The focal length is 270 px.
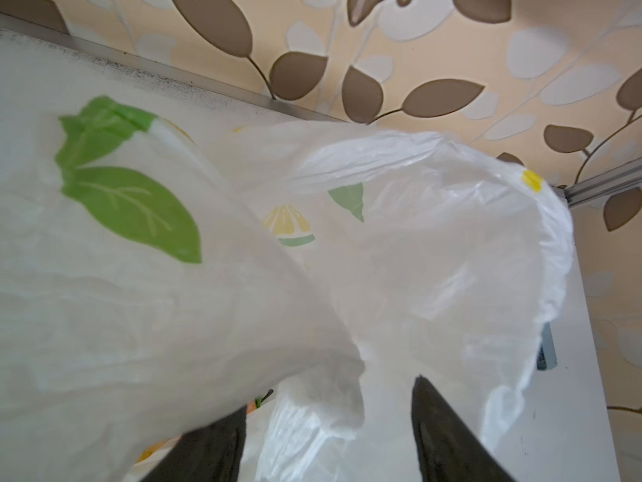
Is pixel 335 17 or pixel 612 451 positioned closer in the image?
pixel 335 17

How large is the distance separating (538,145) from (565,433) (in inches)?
17.79

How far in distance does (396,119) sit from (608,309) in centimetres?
55.3

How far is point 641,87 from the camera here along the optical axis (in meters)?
0.36

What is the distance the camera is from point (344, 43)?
34.9 cm

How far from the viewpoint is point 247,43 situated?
363 mm

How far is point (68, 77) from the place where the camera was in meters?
0.35

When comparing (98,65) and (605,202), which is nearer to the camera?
(98,65)

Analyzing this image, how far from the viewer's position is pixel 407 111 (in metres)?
0.44

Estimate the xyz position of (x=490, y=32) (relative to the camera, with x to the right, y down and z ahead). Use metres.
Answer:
(0.205, -0.235, 0.316)

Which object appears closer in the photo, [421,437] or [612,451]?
[421,437]

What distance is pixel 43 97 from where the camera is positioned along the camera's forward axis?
33.8 cm

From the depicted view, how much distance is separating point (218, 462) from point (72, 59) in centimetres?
49.8

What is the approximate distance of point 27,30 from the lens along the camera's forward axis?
0.36 m

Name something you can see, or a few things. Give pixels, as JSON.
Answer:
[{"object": "bag", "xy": [405, 233]}]

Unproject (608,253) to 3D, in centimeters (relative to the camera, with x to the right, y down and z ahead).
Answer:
(59.2, 2.4, 52.9)

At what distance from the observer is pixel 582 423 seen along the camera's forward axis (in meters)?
0.42

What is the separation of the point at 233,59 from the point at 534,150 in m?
0.54
